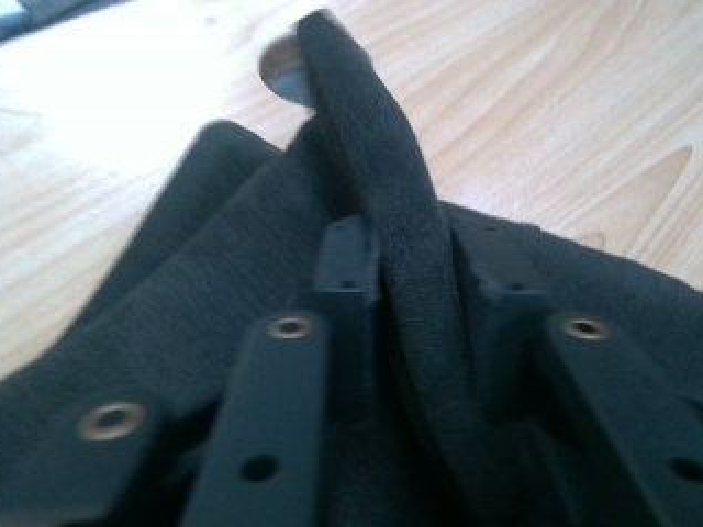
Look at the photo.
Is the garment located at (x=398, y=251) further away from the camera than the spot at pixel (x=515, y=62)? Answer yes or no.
No

